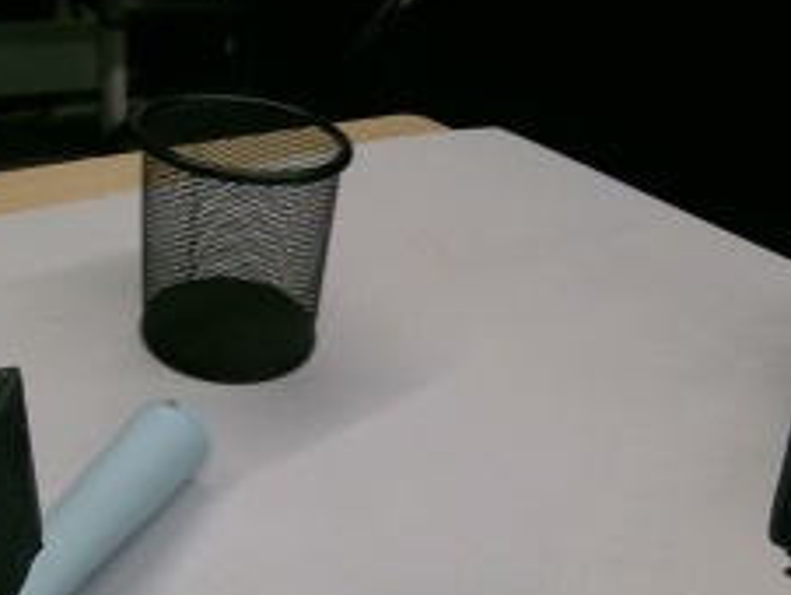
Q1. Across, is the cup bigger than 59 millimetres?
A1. yes

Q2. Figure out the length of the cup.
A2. Maybe 129 millimetres.

